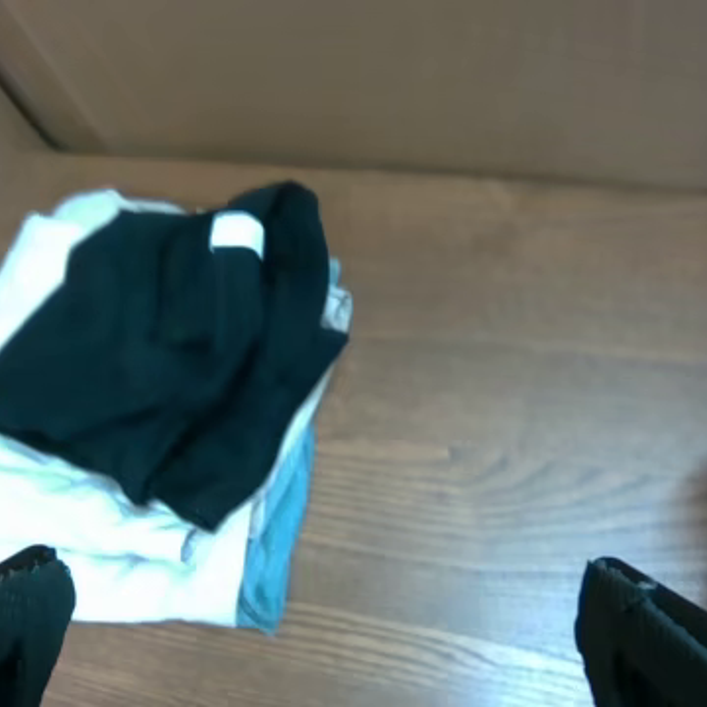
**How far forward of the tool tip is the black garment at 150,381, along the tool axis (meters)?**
0.224 meters along the approach axis.

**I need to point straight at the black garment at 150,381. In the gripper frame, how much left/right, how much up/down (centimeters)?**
You'd move 9.1 centimeters left and 8.8 centimeters down.

